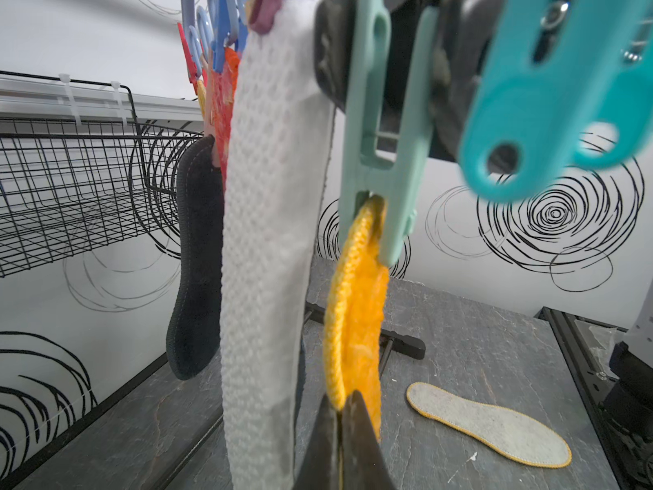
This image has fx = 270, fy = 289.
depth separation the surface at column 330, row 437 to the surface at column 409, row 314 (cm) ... 58.2
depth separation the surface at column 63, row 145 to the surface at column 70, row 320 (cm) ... 5.9
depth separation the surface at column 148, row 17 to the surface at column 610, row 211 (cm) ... 16.9
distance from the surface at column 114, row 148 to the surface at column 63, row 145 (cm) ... 5.8
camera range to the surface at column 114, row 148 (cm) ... 40.4
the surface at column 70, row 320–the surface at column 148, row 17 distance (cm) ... 42.1
